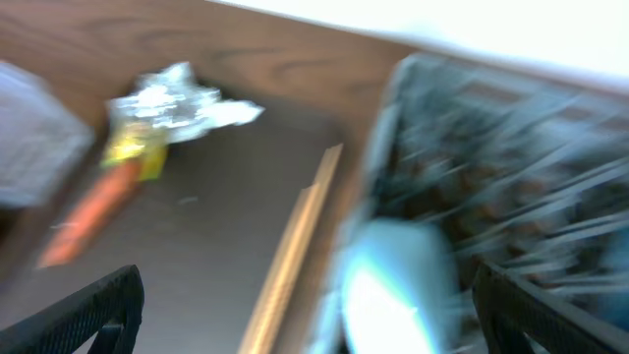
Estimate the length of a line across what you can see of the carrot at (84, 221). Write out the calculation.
Actual size ≈ 14.6 cm
Opposite edges: (46, 266), (136, 161)
Size in the image = sqrt((136 - 46)^2 + (266 - 161)^2) = 138 px
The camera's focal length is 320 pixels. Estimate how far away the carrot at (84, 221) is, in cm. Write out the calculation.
Depth = focal length * actual size / size in the image = 320 * 14.6 / 138 = 33.9 cm
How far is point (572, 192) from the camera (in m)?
0.342
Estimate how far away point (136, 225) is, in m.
0.359
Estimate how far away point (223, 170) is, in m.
0.381
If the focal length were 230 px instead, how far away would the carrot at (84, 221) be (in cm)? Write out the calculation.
Depth = focal length * actual size / size in the image = 230 * 14.6 / 138 = 24.3 cm
